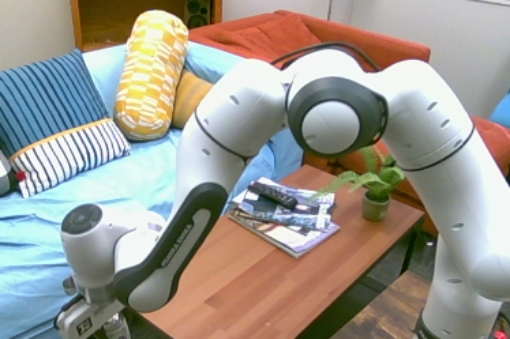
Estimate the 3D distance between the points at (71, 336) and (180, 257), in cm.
29.3
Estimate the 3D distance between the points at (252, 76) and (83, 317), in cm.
52.3
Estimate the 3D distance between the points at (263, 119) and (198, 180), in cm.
12.5
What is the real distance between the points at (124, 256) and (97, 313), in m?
0.189
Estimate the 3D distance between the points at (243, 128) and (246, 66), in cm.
8.3
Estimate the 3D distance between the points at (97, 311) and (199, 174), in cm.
37.2
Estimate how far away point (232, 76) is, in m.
0.733
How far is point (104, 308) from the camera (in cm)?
100.0
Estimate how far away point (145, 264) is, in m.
0.818
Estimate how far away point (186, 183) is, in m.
0.777
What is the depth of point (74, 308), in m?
0.956
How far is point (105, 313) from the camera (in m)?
1.009
